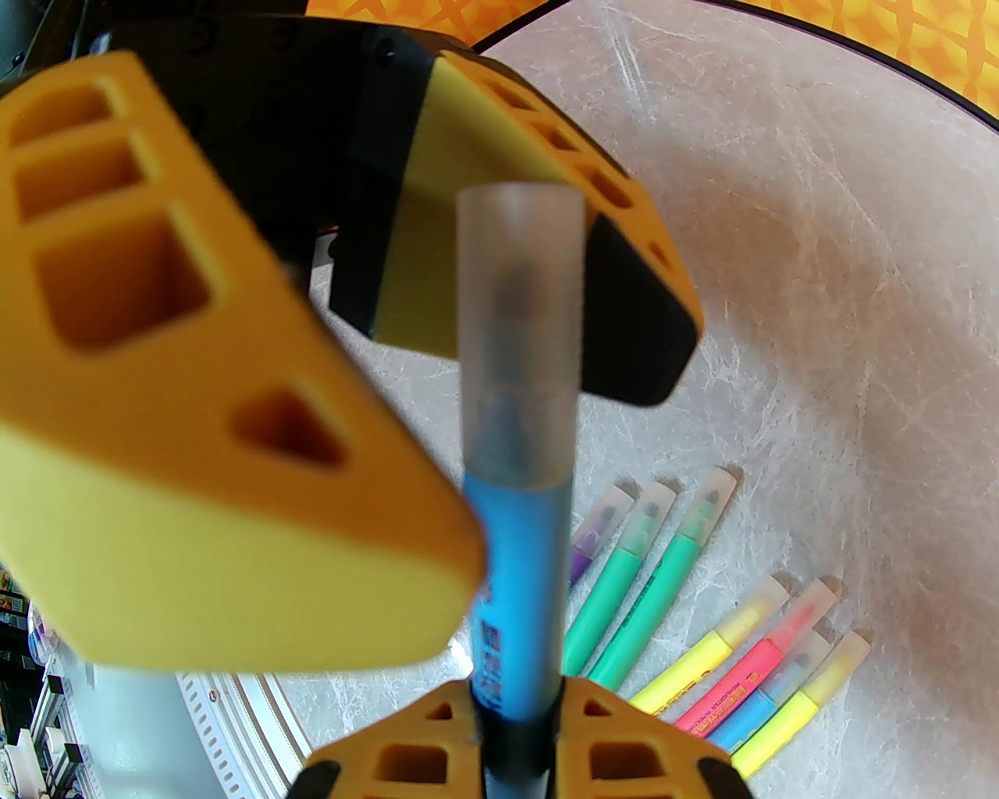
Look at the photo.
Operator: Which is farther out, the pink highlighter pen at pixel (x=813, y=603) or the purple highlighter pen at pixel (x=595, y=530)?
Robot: the purple highlighter pen
